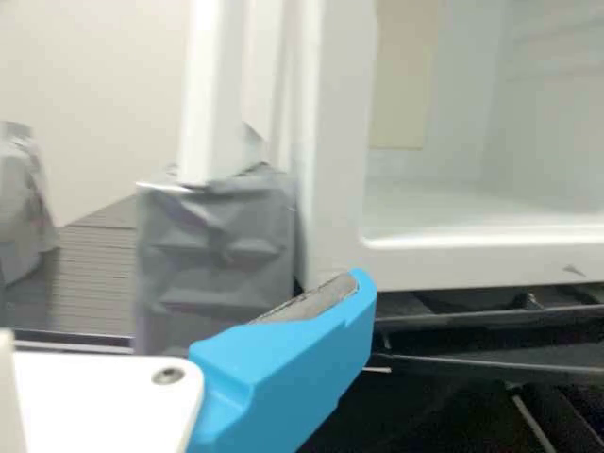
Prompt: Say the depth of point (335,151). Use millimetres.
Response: 254 mm

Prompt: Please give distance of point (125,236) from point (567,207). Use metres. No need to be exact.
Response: 0.49 m

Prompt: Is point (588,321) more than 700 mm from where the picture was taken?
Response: no

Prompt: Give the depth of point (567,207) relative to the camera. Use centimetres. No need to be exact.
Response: 42 cm

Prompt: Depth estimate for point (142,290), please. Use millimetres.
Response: 246 mm

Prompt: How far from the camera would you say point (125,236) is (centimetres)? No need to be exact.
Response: 52 cm

